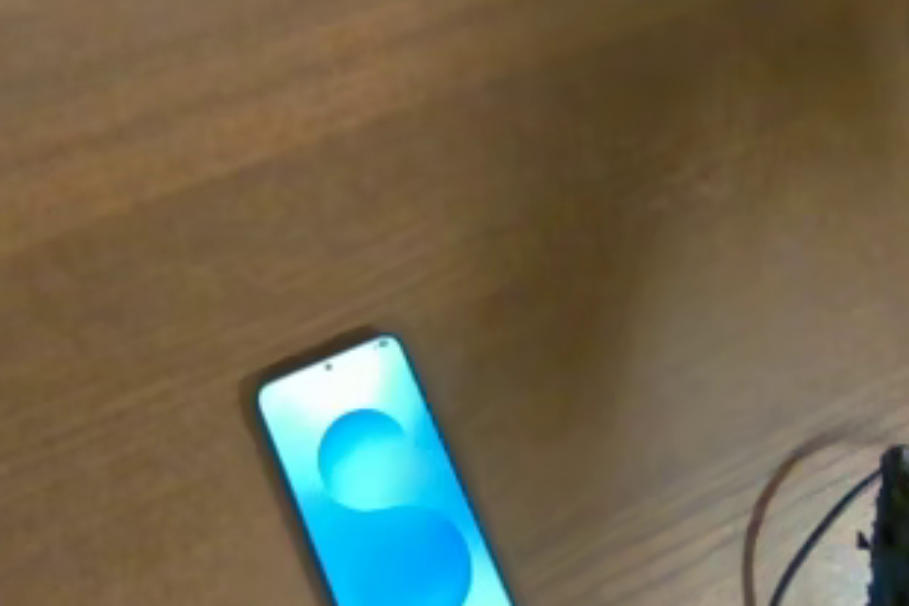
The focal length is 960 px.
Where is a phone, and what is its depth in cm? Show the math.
Pixel: (398, 542)
Endpoints: (316, 558), (462, 494)
Size in pixels = √((462 - 316)² + (558 - 494)²) = 159 px
Physical size ≈ 7.2 cm
Depth = focal length × physical size / size in pixels = 960 × 7.2 / 159 = 43.5 cm
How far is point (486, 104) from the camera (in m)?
0.525
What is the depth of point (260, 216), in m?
0.474
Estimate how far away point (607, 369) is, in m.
0.492
